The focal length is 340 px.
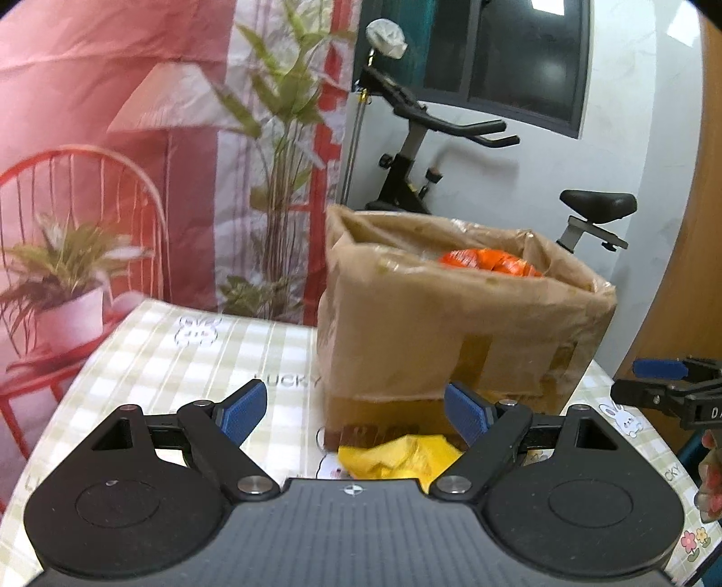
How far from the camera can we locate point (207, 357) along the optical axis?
44.7cm

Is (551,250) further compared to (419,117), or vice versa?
(419,117)

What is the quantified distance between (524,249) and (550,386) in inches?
8.41

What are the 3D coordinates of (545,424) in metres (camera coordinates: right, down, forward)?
(0.057, 0.035, 0.085)

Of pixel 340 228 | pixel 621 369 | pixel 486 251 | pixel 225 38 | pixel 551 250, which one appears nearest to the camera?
pixel 340 228

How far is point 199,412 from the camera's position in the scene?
3.47 inches

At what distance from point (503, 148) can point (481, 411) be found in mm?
1227

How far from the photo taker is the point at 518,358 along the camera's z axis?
11.28 inches

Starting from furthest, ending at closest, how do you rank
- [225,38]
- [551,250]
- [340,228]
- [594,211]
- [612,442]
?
[594,211] > [225,38] > [551,250] > [340,228] > [612,442]

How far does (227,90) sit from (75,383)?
0.55 meters

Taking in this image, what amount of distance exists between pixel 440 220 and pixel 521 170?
871 millimetres

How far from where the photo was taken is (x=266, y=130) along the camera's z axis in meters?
0.62

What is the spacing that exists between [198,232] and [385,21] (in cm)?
126.5

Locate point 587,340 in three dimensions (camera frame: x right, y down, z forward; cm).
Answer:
(24.2, 3.6, 28.6)

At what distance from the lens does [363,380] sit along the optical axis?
28.7cm

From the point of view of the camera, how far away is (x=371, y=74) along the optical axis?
848 mm

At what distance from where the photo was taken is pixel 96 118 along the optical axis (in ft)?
1.08

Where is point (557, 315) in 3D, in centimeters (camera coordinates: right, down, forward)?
(18.2, 0.9, 26.1)

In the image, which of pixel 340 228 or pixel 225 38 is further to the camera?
pixel 225 38

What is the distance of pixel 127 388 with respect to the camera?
36.1 centimetres

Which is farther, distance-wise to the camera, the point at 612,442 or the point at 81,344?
the point at 81,344

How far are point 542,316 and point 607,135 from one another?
3.528 ft

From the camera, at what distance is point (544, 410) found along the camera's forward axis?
32.8 cm
